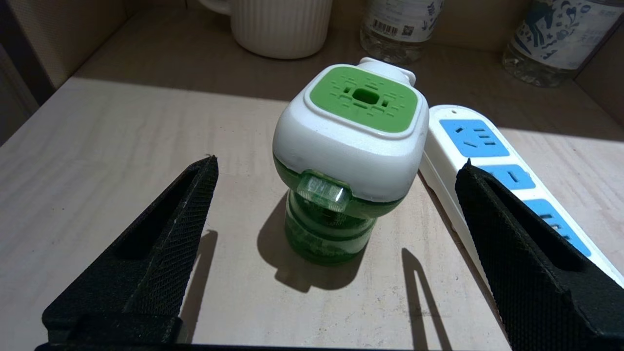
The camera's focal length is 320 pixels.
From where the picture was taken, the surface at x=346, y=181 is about 0.098 m away.
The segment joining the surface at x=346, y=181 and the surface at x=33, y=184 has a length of 0.164 m.
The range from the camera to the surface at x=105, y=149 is 0.182 m.
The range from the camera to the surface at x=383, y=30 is 0.282 m.
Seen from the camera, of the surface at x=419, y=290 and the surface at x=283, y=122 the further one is the surface at x=419, y=290.
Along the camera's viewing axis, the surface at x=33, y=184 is 0.160 m out.
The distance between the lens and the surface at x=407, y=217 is 0.181 m.
